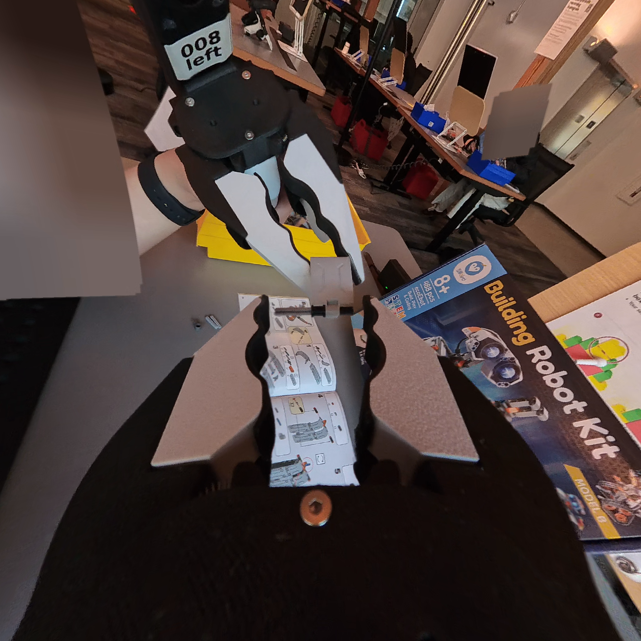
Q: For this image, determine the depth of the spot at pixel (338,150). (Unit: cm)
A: 302.9
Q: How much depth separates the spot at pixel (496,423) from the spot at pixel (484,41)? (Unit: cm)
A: 491.2
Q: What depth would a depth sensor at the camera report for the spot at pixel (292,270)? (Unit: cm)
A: 16.7
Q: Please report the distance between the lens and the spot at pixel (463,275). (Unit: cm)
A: 36.5
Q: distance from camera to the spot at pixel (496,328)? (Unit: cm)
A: 30.8
